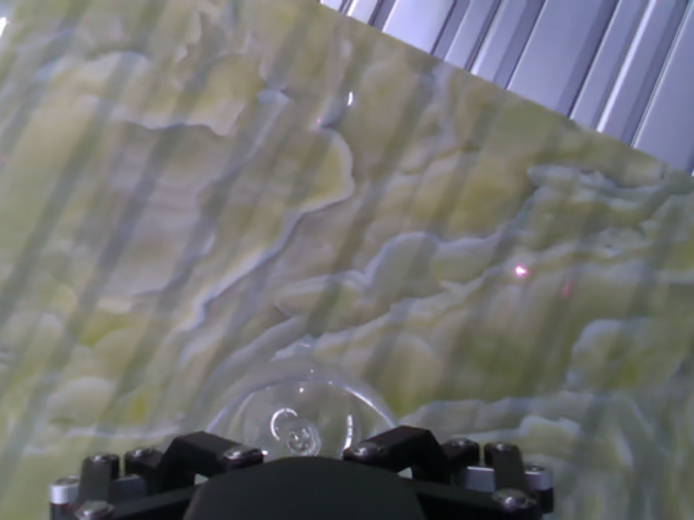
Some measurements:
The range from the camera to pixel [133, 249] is 0.357 m.
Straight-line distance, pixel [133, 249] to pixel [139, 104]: 0.082 m.
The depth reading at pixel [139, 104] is 0.364 m.
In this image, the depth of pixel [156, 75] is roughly 0.366 m.
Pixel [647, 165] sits 0.384 m from the camera.
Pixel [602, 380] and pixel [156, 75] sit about 0.302 m from each other.
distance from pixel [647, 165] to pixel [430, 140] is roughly 0.125 m
